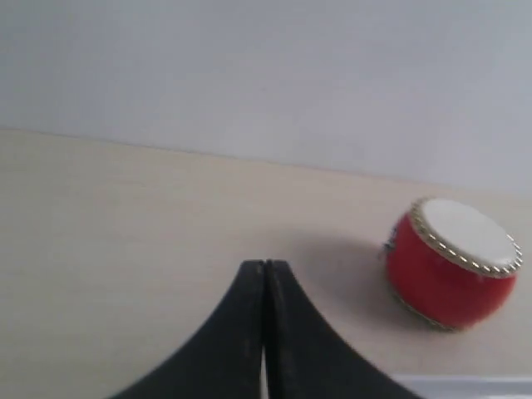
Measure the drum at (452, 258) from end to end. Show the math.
Physical size ≈ 14.1 cm
Opposite edges: (417, 313), (482, 215)
Size in pixels = √((482 − 417)² + (313 − 215)²) = 118 px
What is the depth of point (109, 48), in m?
0.56
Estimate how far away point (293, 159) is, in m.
0.70
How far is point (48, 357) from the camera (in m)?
0.35
